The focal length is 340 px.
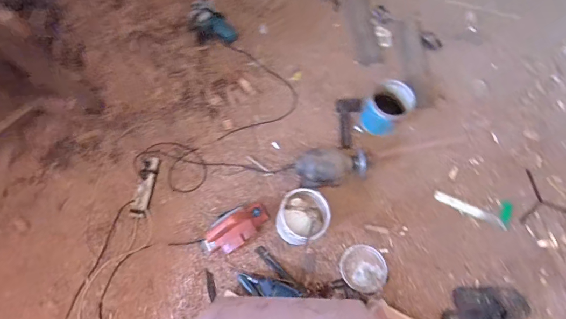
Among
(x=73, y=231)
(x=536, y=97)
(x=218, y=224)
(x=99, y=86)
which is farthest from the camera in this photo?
(x=536, y=97)

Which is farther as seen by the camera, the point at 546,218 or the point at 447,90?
the point at 447,90

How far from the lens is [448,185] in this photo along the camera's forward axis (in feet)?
5.183

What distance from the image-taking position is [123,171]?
5.176ft

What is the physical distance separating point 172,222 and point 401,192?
101.6cm

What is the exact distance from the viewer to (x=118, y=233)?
4.604 ft

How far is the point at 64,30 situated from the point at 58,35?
3.3 centimetres

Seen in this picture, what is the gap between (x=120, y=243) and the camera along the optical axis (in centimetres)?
139.0

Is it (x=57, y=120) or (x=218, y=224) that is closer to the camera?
(x=218, y=224)

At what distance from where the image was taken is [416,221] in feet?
4.914

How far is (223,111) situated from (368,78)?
0.781 m

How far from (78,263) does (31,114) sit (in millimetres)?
710

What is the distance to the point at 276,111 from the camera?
5.374 ft

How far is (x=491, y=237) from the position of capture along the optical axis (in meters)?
1.501

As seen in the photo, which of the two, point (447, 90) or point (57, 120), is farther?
point (447, 90)

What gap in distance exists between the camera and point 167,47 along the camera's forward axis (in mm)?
1733

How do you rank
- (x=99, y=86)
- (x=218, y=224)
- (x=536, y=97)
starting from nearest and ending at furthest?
(x=218, y=224)
(x=99, y=86)
(x=536, y=97)

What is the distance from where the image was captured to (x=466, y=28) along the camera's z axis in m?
2.017

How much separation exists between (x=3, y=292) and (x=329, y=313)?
1356 millimetres

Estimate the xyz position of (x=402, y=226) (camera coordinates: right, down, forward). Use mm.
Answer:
(525, 295, 1477)

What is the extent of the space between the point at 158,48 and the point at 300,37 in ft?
2.523

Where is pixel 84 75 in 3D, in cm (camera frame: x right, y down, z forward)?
(-96.1, -40.8, 162.6)

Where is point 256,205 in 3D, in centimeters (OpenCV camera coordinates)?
(-11.3, 20.0, 145.5)
